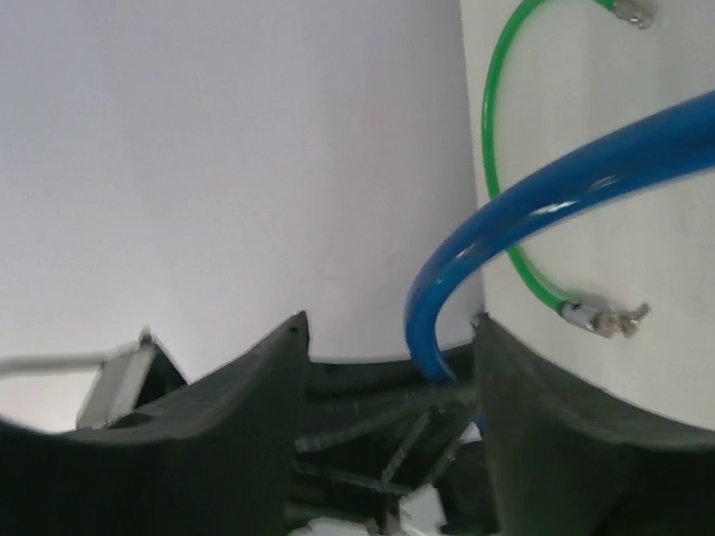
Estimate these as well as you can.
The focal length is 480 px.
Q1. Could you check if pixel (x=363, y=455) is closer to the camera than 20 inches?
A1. yes

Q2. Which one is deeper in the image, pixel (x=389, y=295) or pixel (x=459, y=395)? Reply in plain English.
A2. Pixel (x=389, y=295) is deeper.

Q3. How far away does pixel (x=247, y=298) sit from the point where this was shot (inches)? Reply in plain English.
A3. Maybe 28.4 inches.

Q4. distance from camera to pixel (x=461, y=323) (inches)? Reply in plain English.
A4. I'd estimate 30.9 inches.

